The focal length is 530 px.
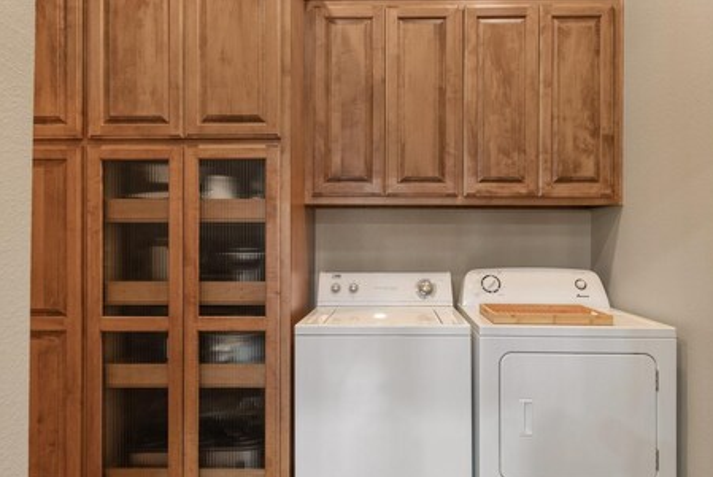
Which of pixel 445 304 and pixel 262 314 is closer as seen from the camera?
pixel 262 314

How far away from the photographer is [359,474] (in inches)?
79.0

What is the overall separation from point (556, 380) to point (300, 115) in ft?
5.06

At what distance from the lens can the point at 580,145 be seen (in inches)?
97.4

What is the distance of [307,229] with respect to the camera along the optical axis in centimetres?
268

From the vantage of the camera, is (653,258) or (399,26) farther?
(399,26)

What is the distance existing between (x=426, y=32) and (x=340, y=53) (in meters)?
0.42

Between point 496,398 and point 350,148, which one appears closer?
point 496,398

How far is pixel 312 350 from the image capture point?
6.73 feet

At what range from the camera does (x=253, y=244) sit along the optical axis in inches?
89.4

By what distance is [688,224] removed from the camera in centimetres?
185

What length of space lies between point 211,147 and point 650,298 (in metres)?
1.93

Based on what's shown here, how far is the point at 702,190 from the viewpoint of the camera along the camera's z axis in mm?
1753

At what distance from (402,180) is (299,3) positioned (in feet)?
3.03

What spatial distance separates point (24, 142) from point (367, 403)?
1509 mm

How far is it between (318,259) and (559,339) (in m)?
1.37

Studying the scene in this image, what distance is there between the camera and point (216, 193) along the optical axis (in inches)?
89.8

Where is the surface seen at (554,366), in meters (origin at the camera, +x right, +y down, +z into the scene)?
(0.74, 0.47, 1.95)

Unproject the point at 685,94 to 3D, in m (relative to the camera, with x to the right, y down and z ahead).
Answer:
(1.19, -0.52, 1.87)

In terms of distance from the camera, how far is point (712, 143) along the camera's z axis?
5.57 feet

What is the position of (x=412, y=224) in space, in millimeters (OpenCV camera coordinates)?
(302, -73, 2854)
